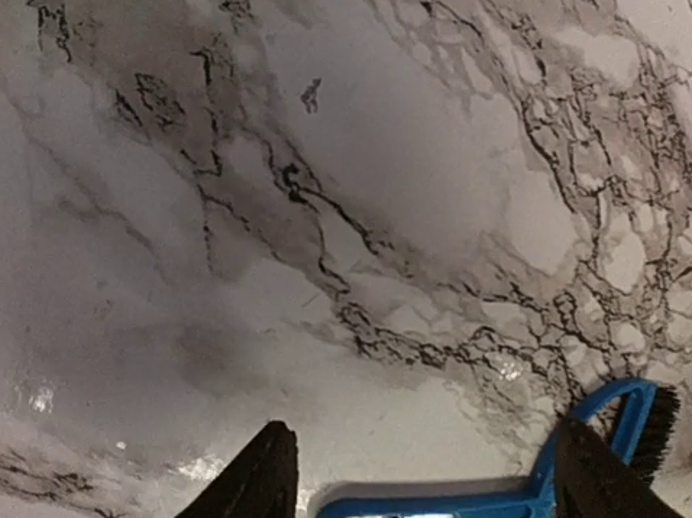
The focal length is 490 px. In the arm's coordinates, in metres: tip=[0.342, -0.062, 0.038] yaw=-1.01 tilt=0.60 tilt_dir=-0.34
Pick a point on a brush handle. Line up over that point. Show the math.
Brush handle: pixel (455, 507)
Where the gripper would land: (368, 387)
Gap right in the image: about 0.024 m
Gap up in the image: about -0.050 m
Image right, in the arm's axes = (cos(yaw), sin(yaw)) = (cos(-1.01), sin(-1.01)) = (0.532, -0.847)
Image up, in the arm's axes = (-sin(yaw), cos(yaw)) = (0.847, 0.532)
Move = gap right * image right + gap up * image up = 0.024 * (0.532, -0.847) + (-0.050) * (0.847, 0.532) = (-0.030, -0.047) m
Target = tip + move = (0.342, -0.062) + (-0.030, -0.047) = (0.312, -0.109) m
Length of the move = sqrt((-0.030)^2 + (-0.047)^2) = 0.056 m
Lined up before moving (within 0.02 m)? 0.056 >= 0.02, so no
